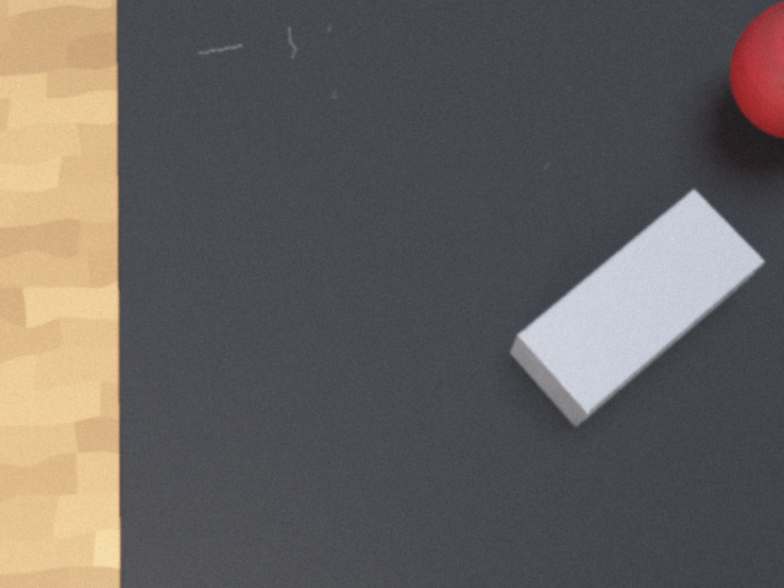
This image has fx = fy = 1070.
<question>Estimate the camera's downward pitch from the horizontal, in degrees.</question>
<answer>74</answer>
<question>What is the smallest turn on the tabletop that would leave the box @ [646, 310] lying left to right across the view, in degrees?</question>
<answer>40</answer>
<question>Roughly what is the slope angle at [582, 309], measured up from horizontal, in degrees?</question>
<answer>0</answer>
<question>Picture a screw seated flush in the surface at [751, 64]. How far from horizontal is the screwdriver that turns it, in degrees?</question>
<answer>25</answer>
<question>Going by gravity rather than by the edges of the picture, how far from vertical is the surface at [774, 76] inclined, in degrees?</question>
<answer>39</answer>
